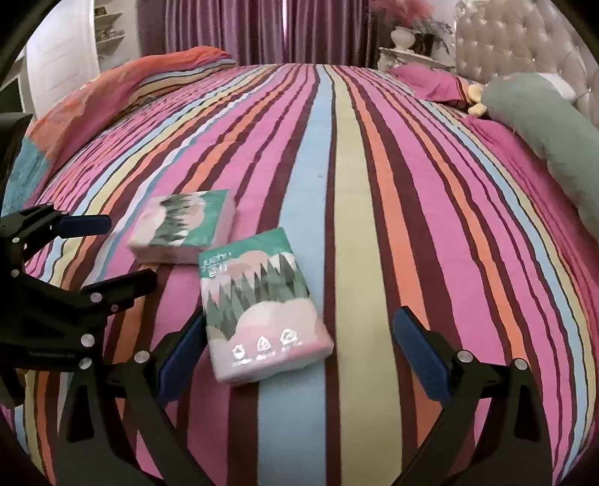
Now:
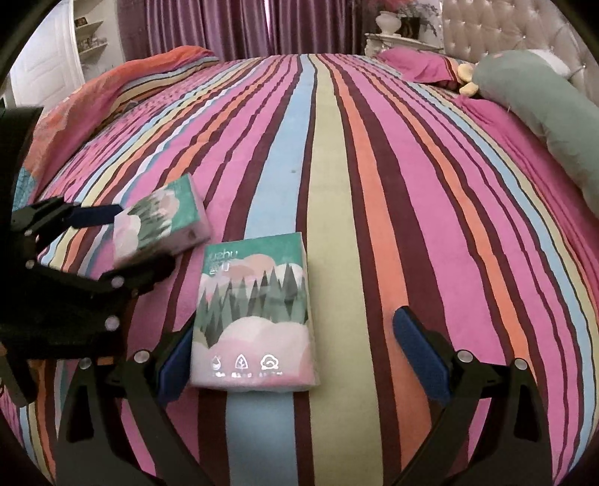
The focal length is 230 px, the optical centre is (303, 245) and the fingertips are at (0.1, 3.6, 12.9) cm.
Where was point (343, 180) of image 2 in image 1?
[364, 186]
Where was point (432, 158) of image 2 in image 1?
[441, 173]
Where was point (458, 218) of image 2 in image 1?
[463, 228]
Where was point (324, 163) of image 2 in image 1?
[347, 170]
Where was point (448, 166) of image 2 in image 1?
[455, 182]
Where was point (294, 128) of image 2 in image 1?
[317, 136]
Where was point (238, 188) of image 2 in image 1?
[269, 187]
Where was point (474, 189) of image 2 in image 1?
[478, 203]
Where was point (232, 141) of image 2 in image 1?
[259, 143]
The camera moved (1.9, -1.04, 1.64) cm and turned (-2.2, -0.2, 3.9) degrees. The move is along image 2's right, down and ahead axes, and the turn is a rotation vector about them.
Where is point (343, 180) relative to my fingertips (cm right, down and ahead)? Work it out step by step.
Match in image 1: (364, 186)
Lens distortion: too large to triangulate
Depth ≈ 17.3 cm
Right of the camera ≈ 3.1 cm
Down from the camera ≈ -5.1 cm
Offset = (right, down, depth) − fingertips = (3.1, -5.1, 17.3) − (0.1, 3.6, 12.9) = (3.0, -8.7, 4.4) cm
Between the fingers? no
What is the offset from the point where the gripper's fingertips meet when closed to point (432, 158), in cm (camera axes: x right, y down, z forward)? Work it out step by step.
Match in image 1: (441, 173)
Lens distortion: too large to triangulate
Depth ≈ 19.9 cm
Right of the camera ≈ 13.3 cm
Down from the camera ≈ -9.0 cm
Offset = (right, down, depth) − fingertips = (13.3, -9.0, 19.9) − (0.1, 3.6, 12.9) = (13.2, -12.6, 7.0) cm
Between the fingers? no
